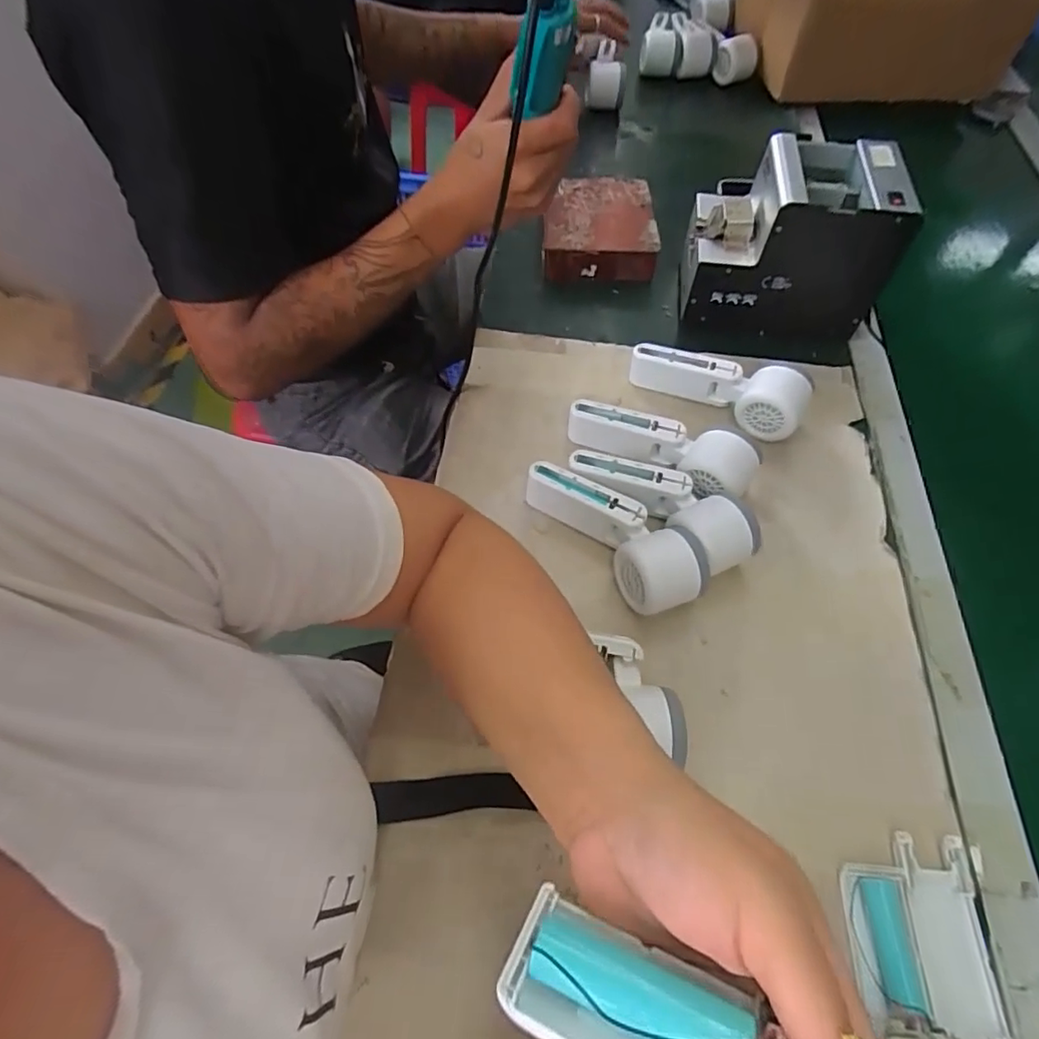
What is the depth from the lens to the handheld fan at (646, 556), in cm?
47.4
